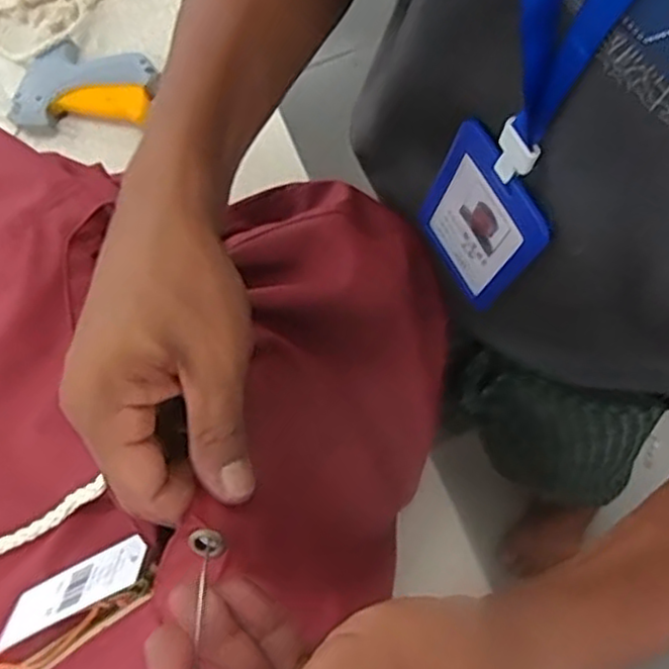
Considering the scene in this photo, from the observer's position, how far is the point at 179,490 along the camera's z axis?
287 mm

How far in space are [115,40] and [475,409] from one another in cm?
48.9

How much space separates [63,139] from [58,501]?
392 mm

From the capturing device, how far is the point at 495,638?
21.5cm

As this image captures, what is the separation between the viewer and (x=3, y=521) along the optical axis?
38.7cm

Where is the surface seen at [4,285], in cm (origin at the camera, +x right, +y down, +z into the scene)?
(-18.5, -2.8, 42.1)

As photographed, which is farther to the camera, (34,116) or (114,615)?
(34,116)

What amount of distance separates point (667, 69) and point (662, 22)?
0.014 meters

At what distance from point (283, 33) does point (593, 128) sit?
162 mm

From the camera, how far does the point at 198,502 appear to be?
28.9 centimetres

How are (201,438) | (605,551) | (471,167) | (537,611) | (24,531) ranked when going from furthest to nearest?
(24,531), (471,167), (201,438), (605,551), (537,611)

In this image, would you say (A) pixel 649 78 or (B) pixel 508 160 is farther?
(B) pixel 508 160

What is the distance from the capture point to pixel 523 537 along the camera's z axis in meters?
1.229

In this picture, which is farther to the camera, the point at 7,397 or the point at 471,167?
the point at 7,397

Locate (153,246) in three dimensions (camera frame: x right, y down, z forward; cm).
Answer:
(-6.8, -3.4, 27.5)

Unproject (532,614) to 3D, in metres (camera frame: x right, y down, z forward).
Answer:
(0.063, 0.089, 0.222)

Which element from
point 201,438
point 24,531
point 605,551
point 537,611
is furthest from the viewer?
point 24,531

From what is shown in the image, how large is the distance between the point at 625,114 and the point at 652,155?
0.017 metres

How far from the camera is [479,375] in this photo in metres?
0.482

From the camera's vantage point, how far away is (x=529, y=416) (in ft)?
1.775

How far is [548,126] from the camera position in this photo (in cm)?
25.4

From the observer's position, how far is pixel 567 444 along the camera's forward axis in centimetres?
56.8

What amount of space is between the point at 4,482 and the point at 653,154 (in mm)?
356
